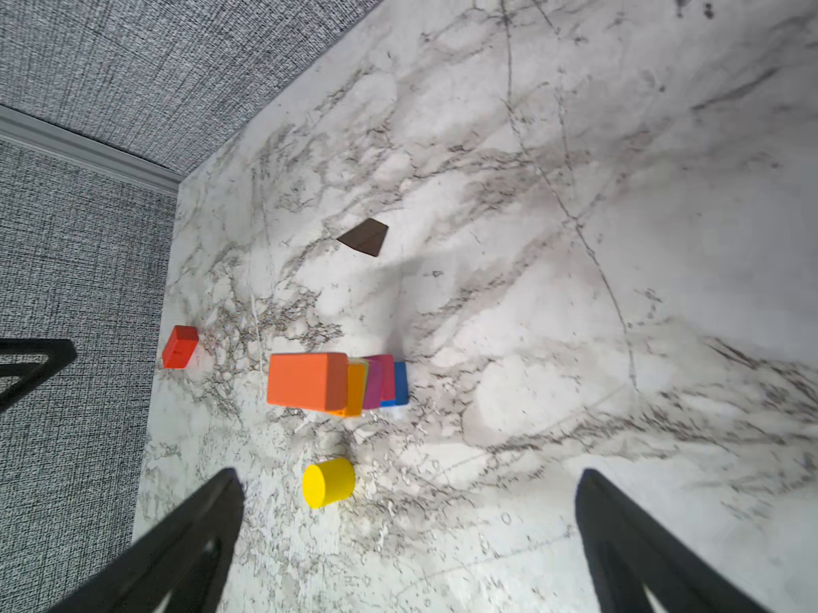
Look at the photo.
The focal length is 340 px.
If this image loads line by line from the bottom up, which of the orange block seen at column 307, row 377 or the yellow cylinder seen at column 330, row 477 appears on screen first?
The yellow cylinder.
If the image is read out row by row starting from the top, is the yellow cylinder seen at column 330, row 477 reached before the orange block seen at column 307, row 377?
No.
